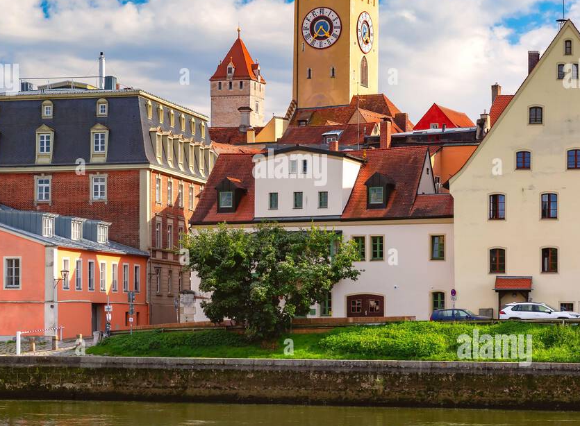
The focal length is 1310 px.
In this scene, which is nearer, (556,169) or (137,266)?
(556,169)

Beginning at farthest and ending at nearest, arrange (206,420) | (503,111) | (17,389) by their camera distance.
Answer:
1. (503,111)
2. (17,389)
3. (206,420)

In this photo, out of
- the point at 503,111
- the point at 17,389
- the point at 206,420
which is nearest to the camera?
the point at 206,420

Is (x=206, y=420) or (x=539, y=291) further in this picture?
(x=539, y=291)

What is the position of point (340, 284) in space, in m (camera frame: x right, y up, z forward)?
(2.52, -3.59, 66.29)

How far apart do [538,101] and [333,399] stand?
20.6 m

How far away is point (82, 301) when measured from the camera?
218ft

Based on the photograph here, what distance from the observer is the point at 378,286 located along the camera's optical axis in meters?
66.0

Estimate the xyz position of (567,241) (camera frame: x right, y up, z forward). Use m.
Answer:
(13.36, -1.35, 63.15)

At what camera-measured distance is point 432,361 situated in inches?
1994

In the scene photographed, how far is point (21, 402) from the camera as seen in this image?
176 feet

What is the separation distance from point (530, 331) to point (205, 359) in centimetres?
1330

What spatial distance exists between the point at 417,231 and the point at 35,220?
19.4 metres

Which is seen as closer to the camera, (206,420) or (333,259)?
(206,420)

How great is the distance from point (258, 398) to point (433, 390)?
696 centimetres

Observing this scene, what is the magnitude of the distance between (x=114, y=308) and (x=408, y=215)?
1703 cm

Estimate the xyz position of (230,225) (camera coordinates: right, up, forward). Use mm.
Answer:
(-3128, -644, 69572)

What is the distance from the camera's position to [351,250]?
6249 cm

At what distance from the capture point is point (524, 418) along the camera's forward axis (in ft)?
152

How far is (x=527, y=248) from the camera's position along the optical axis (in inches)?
2511

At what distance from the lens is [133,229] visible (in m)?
77.3

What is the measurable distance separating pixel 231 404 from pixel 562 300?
1912 cm

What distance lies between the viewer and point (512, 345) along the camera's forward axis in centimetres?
5265
